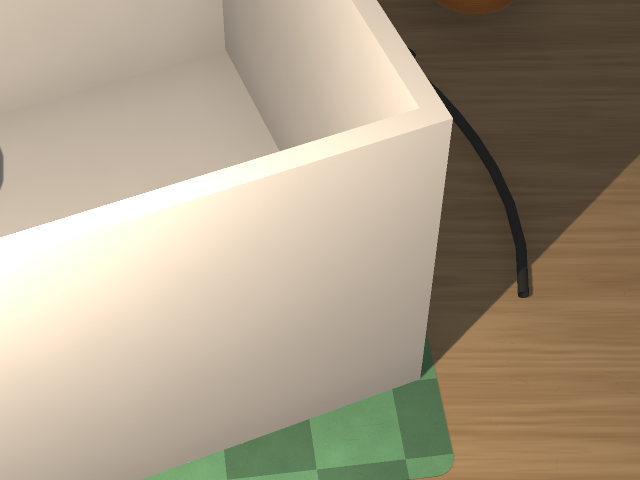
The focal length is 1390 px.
Of the spot at pixel (553,61) and the spot at pixel (141,230), is the latter farther from the camera? Answer yes or no.
no
Say whether the spot at pixel (294,66) is located less than 170 cm from the camera that shot this. Answer yes or no.
yes
In this picture, how far from the camera is the spot at pixel (373,206) in centimetres? Just the number.
64.7
Distance of the spot at pixel (457,268) from the lens in centimetres? Just the number.
84.3
